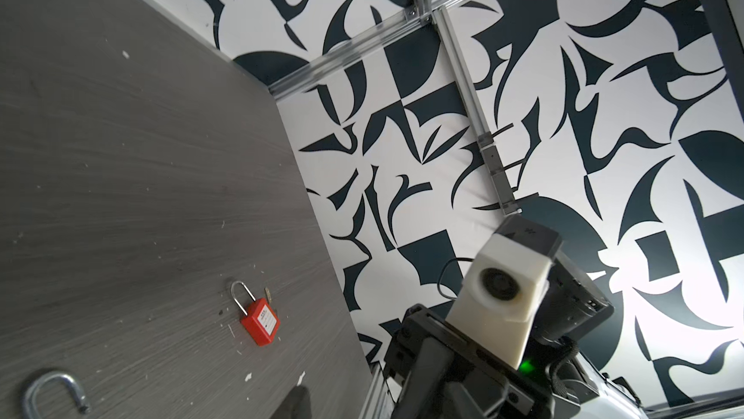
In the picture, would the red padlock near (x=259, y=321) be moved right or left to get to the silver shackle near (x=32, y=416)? left
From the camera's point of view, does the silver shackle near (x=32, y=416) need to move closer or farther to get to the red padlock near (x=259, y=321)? farther
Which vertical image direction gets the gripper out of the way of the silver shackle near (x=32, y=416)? up
